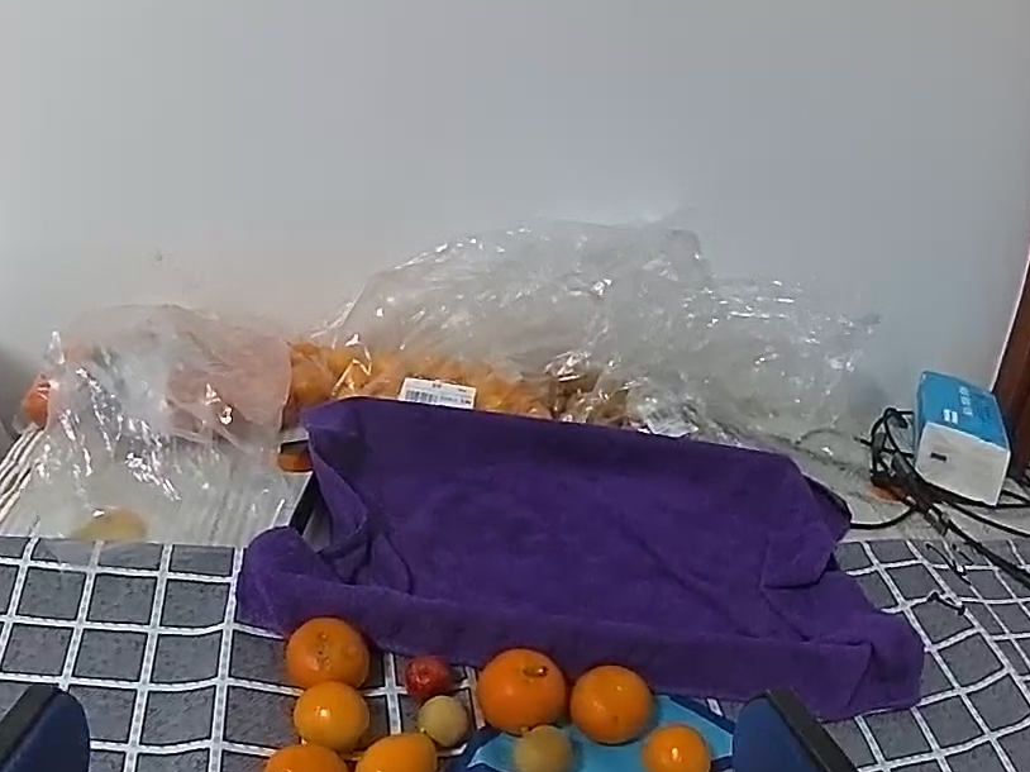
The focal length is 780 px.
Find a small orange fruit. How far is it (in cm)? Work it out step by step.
Pixel: (520, 691)
Opposite edges: (475, 691), (567, 691)
Size in the image = 567 - 475 = 92 px
Physical size: about 4.3 cm
Depth = focal length * physical size / size in the image = 780 * 4.3 / 92 = 36.5 cm
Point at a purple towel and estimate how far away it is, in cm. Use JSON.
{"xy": [681, 561], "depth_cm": 47.1}
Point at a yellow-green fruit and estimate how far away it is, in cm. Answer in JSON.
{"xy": [442, 714], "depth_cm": 34.7}
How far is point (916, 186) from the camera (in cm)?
58.9
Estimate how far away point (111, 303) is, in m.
0.659
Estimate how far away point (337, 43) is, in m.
0.549
